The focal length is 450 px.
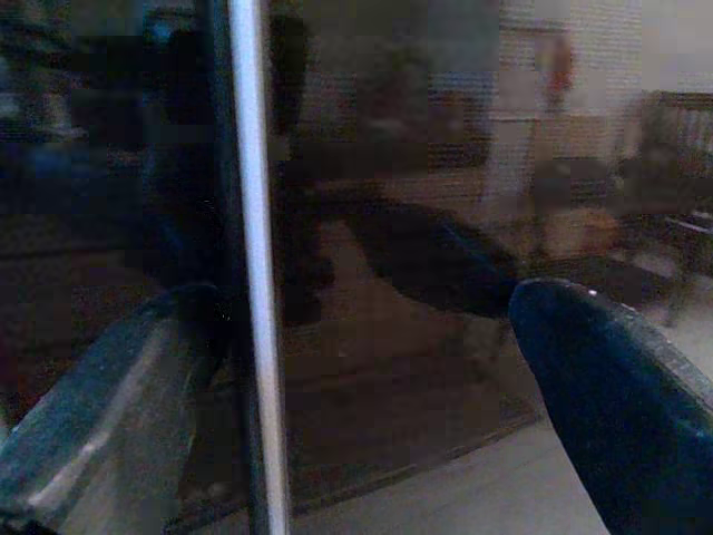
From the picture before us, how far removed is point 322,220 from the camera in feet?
0.28

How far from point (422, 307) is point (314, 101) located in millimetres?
52

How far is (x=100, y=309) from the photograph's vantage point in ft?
0.29

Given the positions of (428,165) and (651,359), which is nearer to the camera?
(651,359)

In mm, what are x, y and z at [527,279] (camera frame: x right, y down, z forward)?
(40, 4, 106)

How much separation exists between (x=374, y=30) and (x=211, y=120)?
3.2cm

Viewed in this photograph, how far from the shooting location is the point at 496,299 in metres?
0.11

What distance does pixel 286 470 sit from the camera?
0.321ft

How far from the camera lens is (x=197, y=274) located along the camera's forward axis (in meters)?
0.09

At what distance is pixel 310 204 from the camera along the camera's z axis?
3.17 inches

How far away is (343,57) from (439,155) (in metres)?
0.03

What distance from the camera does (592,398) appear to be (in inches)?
3.14

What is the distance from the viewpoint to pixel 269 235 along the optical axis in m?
0.07

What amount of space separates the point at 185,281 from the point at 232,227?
0.02 metres

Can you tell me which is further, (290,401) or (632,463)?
(290,401)

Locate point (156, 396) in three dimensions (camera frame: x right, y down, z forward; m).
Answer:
(-0.029, 0.019, 0.066)

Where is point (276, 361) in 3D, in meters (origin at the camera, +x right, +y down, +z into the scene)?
(-0.015, 0.018, 0.084)

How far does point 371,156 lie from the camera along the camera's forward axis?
8.3cm

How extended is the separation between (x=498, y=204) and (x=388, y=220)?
0.03 metres

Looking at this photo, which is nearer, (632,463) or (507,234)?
(632,463)
